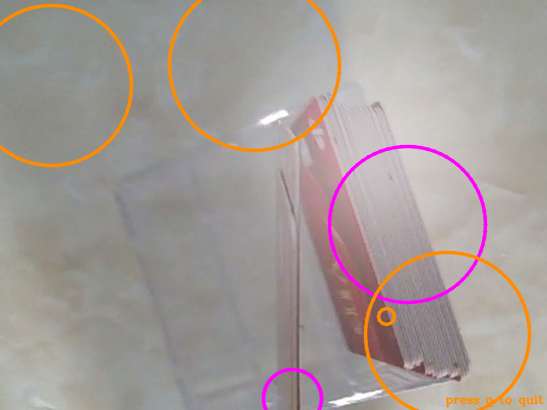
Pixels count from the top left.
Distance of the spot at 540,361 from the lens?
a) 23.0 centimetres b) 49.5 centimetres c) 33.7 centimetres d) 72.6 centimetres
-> a) 23.0 centimetres
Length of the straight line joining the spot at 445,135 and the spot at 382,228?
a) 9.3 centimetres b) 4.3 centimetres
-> a) 9.3 centimetres
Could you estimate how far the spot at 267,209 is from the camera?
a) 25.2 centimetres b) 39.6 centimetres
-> a) 25.2 centimetres
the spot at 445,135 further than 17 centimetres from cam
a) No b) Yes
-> b) Yes
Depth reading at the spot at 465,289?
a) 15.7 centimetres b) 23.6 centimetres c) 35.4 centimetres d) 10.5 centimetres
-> b) 23.6 centimetres
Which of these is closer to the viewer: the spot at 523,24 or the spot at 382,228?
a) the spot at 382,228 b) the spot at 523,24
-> a) the spot at 382,228
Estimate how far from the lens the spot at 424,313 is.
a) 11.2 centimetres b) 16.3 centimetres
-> b) 16.3 centimetres
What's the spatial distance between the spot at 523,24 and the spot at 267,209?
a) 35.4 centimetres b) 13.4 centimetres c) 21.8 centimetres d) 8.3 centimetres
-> b) 13.4 centimetres
